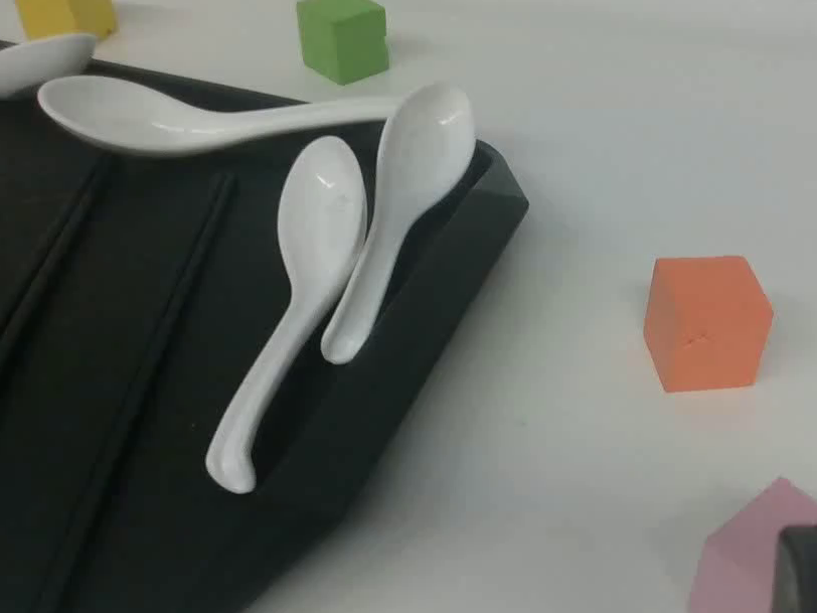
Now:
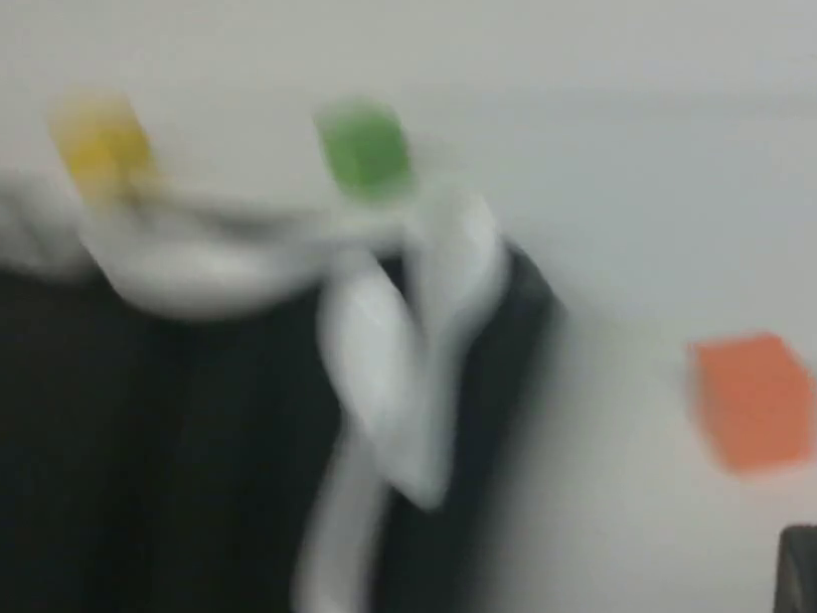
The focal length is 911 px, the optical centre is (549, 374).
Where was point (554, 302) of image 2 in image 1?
[525, 203]
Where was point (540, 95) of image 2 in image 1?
[529, 2]
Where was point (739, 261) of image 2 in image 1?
[709, 192]
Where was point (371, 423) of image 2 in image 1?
[320, 299]
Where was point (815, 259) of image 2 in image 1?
[785, 199]
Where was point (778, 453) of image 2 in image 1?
[726, 376]
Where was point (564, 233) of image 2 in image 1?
[538, 142]
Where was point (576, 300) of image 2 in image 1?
[542, 209]
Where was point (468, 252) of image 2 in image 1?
[439, 143]
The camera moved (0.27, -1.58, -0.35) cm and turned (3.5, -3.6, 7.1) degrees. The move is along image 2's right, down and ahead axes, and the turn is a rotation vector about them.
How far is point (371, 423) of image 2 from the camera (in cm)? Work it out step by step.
Same point in image 1: (320, 299)
Lens distortion: small
Corrected for the turn = (320, 299) rotated by (-3.5, 3.6, -7.1) degrees = (376, 380)
Shift in y = 380 - 423 = -43 px
Pixels from centre = 380 - 374 = 6 px
Depth = (focal length * move down - pixels from centre * move ahead) / shift = (911 * (-1.58) - 6 * (-0.35)) / (-43) = (-1439.38 - (-2.1)) / (-43) = -1437.28 / (-43) = 33.4 cm
